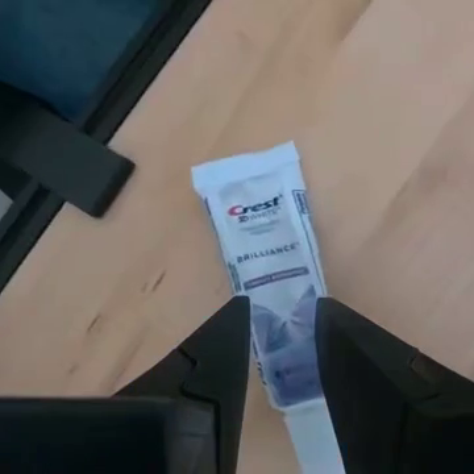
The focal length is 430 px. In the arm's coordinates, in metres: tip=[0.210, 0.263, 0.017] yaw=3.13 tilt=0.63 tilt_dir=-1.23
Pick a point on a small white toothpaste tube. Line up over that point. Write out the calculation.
Small white toothpaste tube: at (248, 184)
Going straight down, the gripper lands at: (301, 316)
Error right in the picture ≈ -0.016 m
Error up in the picture ≈ 0.043 m
Picture right, in the arm's axes = (cos(yaw), sin(yaw)) = (cos(3.13), sin(3.13)) = (-1.000, 0.012)
Picture up, in the arm's axes = (-sin(yaw), cos(yaw)) = (-0.012, -1.000)
Move = error right * picture right + error up * picture up = -0.016 * (-1.000, 0.012) + 0.043 * (-0.012, -1.000) = (0.015, -0.043) m
Goal = tip + move = (0.210, 0.263) + (0.015, -0.043) = (0.225, 0.220) m
Distance to move = sqrt(0.015^2 + (-0.043)^2) = 0.046 m
Lined up already (within 0.02 m)? 0.046 >= 0.02, so no
